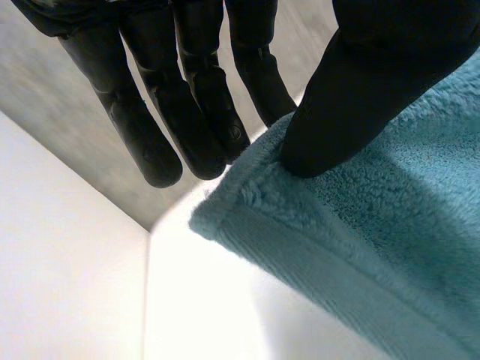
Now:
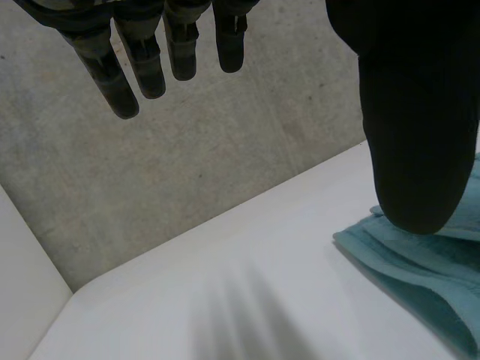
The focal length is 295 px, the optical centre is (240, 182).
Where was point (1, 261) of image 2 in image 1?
[89, 218]
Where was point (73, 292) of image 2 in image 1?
[147, 231]
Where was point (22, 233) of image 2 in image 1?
[90, 192]
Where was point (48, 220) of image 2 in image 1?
[104, 175]
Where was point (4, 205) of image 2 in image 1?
[64, 172]
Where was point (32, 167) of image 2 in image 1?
[72, 130]
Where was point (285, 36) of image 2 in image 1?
out of view
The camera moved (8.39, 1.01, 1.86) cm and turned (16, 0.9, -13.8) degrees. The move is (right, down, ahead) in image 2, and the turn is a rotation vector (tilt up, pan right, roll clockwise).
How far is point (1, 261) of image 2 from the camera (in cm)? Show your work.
Match in image 1: (89, 218)
Lens distortion: small
With the camera's turn undone = (89, 218) rotated by (-16, -0.9, 13.8) degrees = (59, 265)
Disparity in x = 59 − 1 = 58 px
Pixels from centre = 59 − 240 = -181 px
Depth = (focal length × move right − pixels from centre × move ahead) / disparity = (295 × 8.39 − (-181) × 1.86) / 58 = (2475.05 − (-336.66)) / 58 = 2811.71 / 58 = 48.5 cm
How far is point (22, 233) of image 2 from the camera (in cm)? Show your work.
Match in image 1: (90, 192)
Lens distortion: small
With the camera's turn undone = (90, 192) rotated by (-16, -0.9, 13.8) degrees = (71, 238)
Disparity in x = 71 − 22 = 49 px
Pixels from centre = 71 − 240 = -169 px
Depth = (focal length × move right − pixels from centre × move ahead) / disparity = (295 × 8.39 − (-169) × 1.86) / 49 = (2475.05 − (-314.34)) / 49 = 2789.39 / 49 = 56.9 cm
